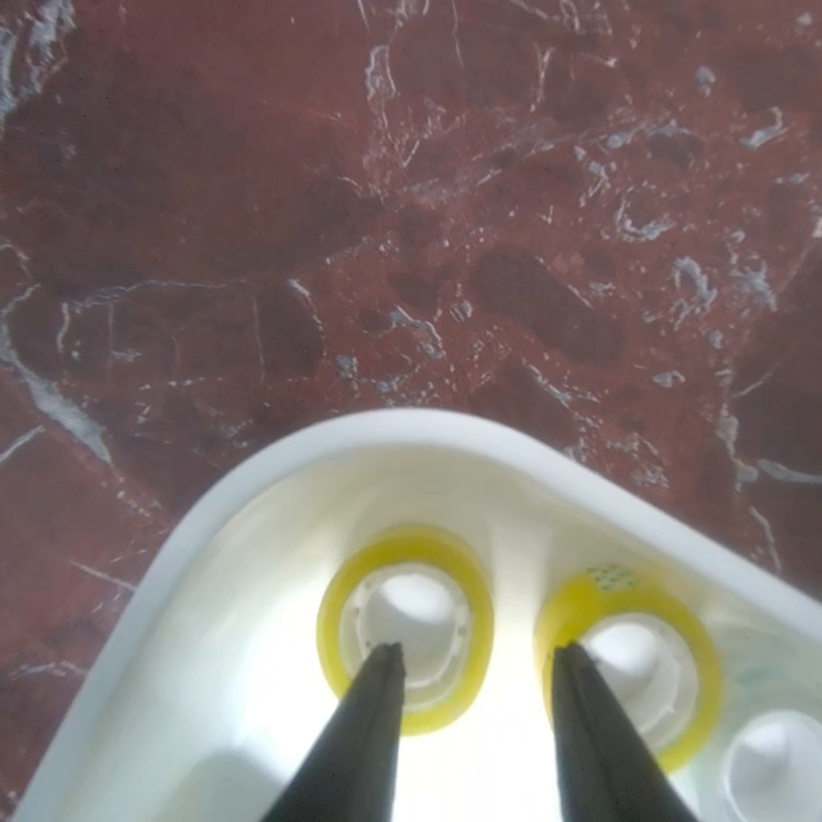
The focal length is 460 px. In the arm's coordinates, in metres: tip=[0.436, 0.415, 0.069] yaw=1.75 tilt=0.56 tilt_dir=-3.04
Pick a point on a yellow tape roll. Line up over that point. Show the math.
Yellow tape roll: pixel (448, 557)
Where the gripper would land: (474, 619)
Offset right in the image ≈ -0.008 m
Offset up in the image ≈ 0.014 m
Image right, in the arm's axes = (cos(yaw), sin(yaw)) = (cos(1.75), sin(1.75)) = (-0.178, 0.984)
Image up, in the arm's axes = (-sin(yaw), cos(yaw)) = (-0.984, -0.178)
Move = offset right * image right + offset up * image up = -0.008 * (-0.178, 0.984) + 0.014 * (-0.984, -0.178) = (-0.012, -0.010) m
Goal = tip + move = (0.436, 0.415) + (-0.012, -0.010) = (0.424, 0.405) m
Distance to move = sqrt((-0.012)^2 + (-0.010)^2) = 0.016 m
Lined up before moving (within 0.02 m)? 0.016 < 0.02, so yes
